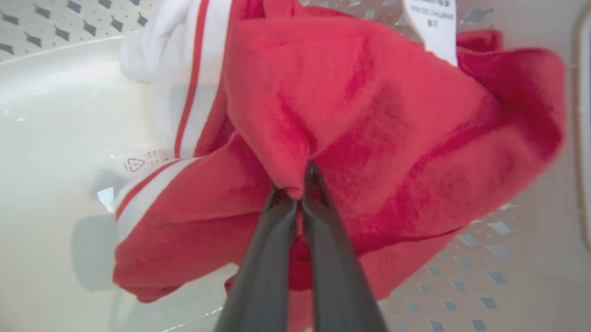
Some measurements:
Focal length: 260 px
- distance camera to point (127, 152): 6.5 inches
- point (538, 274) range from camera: 4.2 inches
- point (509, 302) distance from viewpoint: 4.5 inches
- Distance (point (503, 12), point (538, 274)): 4.4 inches
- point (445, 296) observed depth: 5.4 inches
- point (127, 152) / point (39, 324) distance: 4.7 inches
